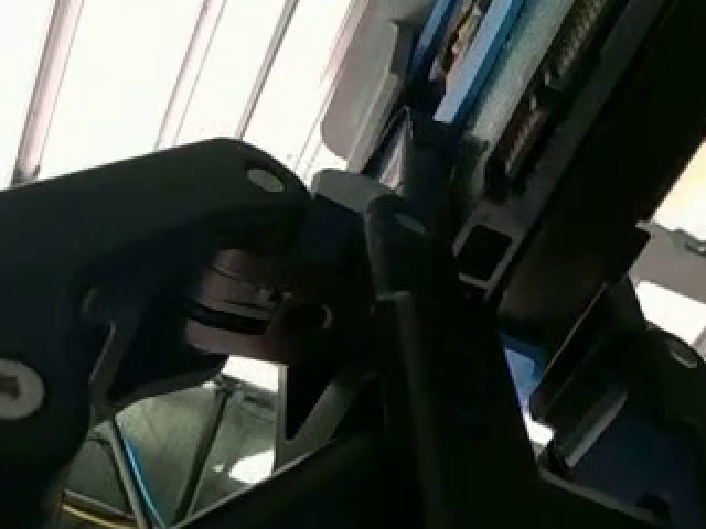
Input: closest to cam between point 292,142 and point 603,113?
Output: point 603,113
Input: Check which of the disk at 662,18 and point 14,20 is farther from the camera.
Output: point 14,20
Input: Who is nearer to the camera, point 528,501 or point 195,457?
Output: point 528,501
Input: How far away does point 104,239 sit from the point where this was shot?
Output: ~9 centimetres
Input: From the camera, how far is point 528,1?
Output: ~14 centimetres
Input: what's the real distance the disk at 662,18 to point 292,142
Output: ~20 centimetres
